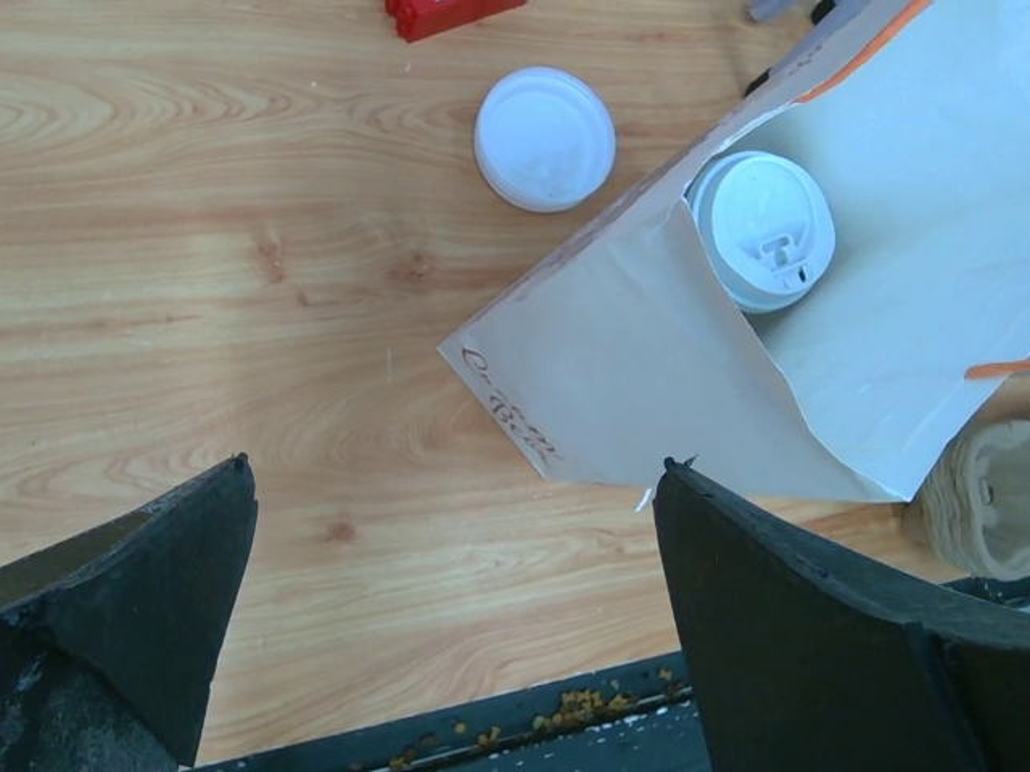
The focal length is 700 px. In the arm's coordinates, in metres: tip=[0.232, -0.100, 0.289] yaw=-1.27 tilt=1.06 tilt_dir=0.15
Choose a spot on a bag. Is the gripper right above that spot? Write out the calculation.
Bag: pixel (948, 116)
Going straight down, the gripper lands at: (327, 488)
Offset right in the picture: about 0.252 m
Offset up in the picture: about 0.170 m
Picture right, in the arm's axes = (cos(yaw), sin(yaw)) = (cos(-1.27), sin(-1.27)) = (0.296, -0.955)
Picture up, in the arm's axes = (-sin(yaw), cos(yaw)) = (0.955, 0.296)
Move = offset right * picture right + offset up * picture up = 0.252 * (0.296, -0.955) + 0.170 * (0.955, 0.296) = (0.237, -0.190) m
Goal = tip + move = (0.232, -0.100) + (0.237, -0.190) = (0.469, -0.290) m
Distance to move = sqrt(0.237^2 + (-0.190)^2) = 0.304 m
Lined up (within 0.02 m)? 0.304 >= 0.02, so no
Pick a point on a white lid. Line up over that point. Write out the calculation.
White lid: pixel (546, 129)
Going straight down, the gripper lands at: (327, 488)
Offset right in the picture: about 0.127 m
Offset up in the picture: about 0.234 m
Picture right, in the arm's axes = (cos(yaw), sin(yaw)) = (cos(-1.27), sin(-1.27)) = (0.296, -0.955)
Picture up, in the arm's axes = (-sin(yaw), cos(yaw)) = (0.955, 0.296)
Move = offset right * picture right + offset up * picture up = 0.127 * (0.296, -0.955) + 0.234 * (0.955, 0.296) = (0.261, -0.052) m
Goal = tip + move = (0.232, -0.100) + (0.261, -0.052) = (0.493, -0.152) m
Distance to move = sqrt(0.261^2 + (-0.052)^2) = 0.266 m
Lined up before the move (within 0.02 m)? 0.266 >= 0.02, so no
